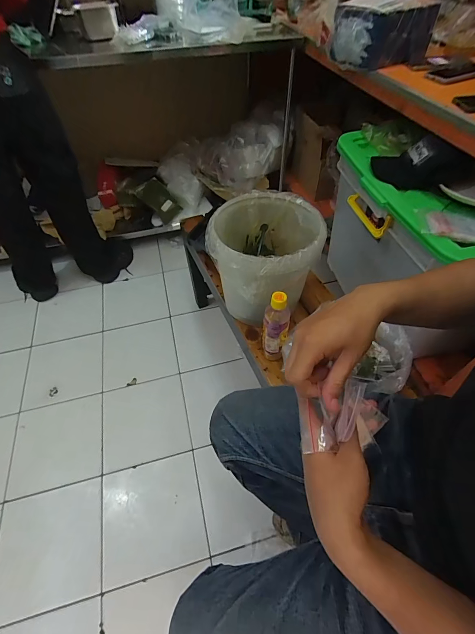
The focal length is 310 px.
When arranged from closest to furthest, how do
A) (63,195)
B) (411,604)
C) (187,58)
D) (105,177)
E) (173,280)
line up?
1. (411,604)
2. (187,58)
3. (63,195)
4. (173,280)
5. (105,177)

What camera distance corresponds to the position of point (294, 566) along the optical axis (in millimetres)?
458

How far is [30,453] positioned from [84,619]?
538 mm

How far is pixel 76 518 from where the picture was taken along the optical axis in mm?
982

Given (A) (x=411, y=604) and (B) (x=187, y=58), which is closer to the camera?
(A) (x=411, y=604)

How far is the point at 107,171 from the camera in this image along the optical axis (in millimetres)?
1881

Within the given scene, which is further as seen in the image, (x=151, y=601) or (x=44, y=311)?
(x=44, y=311)

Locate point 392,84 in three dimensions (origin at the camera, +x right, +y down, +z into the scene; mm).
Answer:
(407, -611, 822)

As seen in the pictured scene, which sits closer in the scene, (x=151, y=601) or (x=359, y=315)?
(x=359, y=315)

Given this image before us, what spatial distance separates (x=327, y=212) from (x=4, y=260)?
1.713m

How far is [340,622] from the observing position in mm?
388

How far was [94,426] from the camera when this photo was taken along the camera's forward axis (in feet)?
3.799

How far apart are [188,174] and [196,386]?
1245 millimetres

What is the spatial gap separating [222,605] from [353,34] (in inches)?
50.29

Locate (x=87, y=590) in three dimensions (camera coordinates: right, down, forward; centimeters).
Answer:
(-41.5, 75.6, 86.6)

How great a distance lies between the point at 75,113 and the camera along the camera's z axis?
1517mm

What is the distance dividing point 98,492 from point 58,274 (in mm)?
1084

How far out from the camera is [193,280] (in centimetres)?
143.0

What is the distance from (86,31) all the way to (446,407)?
179.2cm

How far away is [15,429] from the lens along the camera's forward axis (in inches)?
46.05

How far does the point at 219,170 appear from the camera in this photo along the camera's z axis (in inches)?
64.37

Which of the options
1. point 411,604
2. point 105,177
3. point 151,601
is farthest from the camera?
point 105,177

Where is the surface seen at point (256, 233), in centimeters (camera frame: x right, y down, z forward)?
(5.2, -22.4, 84.1)
